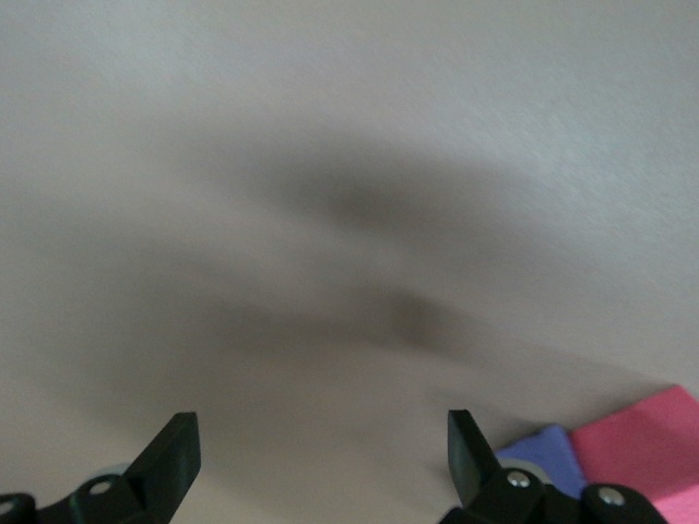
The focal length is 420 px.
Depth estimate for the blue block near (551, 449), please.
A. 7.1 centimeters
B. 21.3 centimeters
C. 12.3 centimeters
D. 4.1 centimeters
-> B.
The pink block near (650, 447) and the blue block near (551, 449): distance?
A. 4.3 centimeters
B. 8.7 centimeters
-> A.
